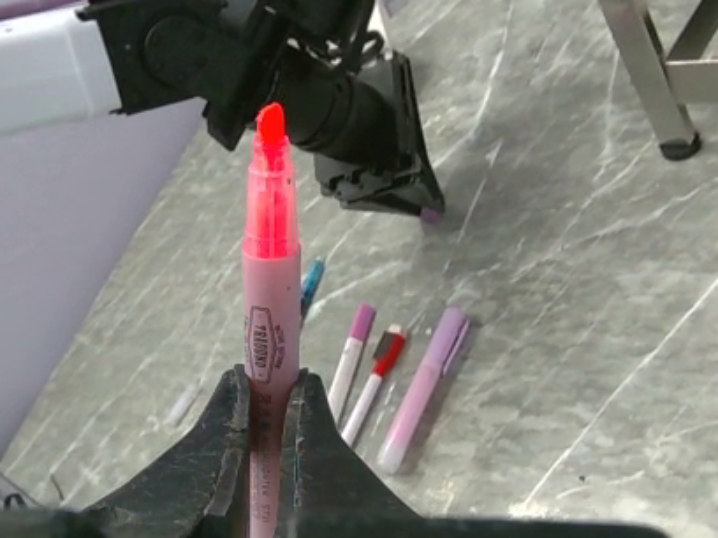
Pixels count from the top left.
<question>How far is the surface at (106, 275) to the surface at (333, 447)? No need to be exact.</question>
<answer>approx. 85 cm</answer>
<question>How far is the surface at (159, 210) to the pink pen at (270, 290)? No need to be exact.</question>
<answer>approx. 79 cm</answer>
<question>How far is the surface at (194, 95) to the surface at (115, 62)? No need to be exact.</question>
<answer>approx. 4 cm</answer>
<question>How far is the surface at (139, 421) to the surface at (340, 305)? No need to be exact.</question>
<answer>approx. 24 cm</answer>
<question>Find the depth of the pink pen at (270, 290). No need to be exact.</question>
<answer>approx. 12 cm</answer>
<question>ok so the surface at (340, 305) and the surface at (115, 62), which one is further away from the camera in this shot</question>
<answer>the surface at (340, 305)</answer>
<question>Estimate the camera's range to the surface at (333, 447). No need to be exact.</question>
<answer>approx. 10 cm</answer>
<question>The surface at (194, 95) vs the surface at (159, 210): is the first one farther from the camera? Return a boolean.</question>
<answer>false</answer>
